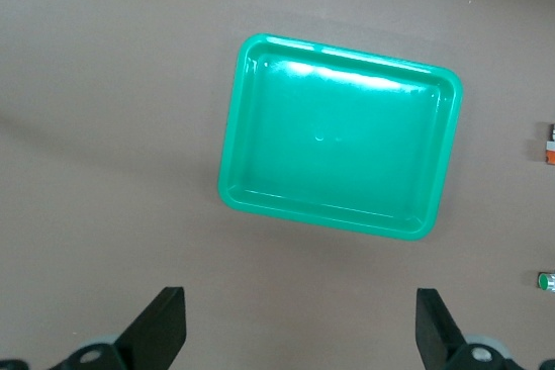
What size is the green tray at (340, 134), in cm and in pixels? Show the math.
True size ≈ 33.0 cm
Edge pixels: (228, 118), (448, 157)
Size in the image = √((448 - 228)² + (157 - 118)²) = 223 px
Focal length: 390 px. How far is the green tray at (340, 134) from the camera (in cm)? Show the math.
Distance = focal length · true size / size in the image = 390 · 33.0 / 223 = 57.7 cm
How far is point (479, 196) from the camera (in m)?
0.62
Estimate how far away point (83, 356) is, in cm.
10.2
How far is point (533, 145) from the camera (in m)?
0.61
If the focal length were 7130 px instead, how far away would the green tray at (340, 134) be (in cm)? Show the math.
Distance = focal length · true size / size in the image = 7130 · 33.0 / 223 = 1055.1 cm
